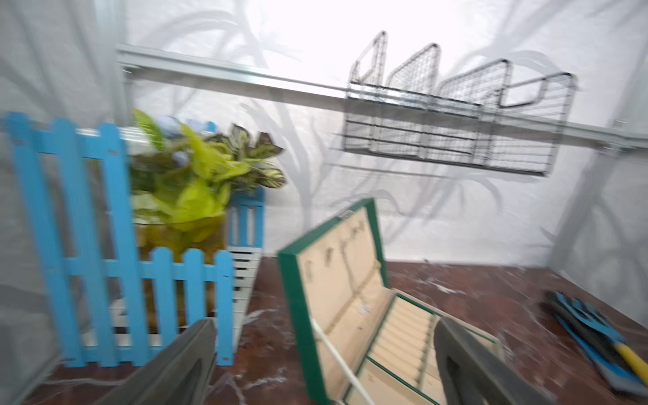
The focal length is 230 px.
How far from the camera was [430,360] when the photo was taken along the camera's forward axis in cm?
30.7

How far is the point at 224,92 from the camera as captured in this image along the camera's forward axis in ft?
1.591

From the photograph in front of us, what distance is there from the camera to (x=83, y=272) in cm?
25.9

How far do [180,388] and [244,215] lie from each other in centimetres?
50.7

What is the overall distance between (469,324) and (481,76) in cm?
52.3

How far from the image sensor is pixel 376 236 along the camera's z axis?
16.63 inches

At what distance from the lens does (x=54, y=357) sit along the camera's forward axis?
0.987 feet

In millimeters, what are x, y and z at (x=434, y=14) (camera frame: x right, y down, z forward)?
(241, -379, 490)

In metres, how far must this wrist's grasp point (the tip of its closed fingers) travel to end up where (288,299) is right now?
0.156

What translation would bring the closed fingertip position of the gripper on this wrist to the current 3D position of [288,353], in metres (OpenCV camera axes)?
(-0.054, 0.170, 0.255)

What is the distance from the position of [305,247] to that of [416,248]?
53.4cm

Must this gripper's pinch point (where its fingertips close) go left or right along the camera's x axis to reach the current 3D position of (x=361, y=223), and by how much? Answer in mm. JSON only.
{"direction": "right", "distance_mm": 67}

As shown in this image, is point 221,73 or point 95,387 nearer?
point 95,387

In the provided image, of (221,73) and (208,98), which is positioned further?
(208,98)

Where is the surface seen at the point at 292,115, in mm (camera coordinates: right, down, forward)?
(-71, -183, 520)

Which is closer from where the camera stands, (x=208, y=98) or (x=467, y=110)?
(x=208, y=98)

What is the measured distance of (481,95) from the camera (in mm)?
548

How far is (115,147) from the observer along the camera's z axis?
0.229 m

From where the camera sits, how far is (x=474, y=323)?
0.458 metres

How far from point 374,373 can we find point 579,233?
32.83 inches

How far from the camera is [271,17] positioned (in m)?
0.456

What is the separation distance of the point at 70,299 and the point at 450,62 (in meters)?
0.766

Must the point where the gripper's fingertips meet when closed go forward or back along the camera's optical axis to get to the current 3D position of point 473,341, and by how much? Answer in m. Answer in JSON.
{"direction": "back", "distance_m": 0.017}

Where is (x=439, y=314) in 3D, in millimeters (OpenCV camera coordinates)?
(199, 181, 387)

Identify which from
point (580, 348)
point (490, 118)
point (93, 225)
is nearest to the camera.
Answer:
point (93, 225)

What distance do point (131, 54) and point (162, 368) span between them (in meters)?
0.561

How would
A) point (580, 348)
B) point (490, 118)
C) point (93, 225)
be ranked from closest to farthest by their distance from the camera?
point (93, 225) < point (580, 348) < point (490, 118)
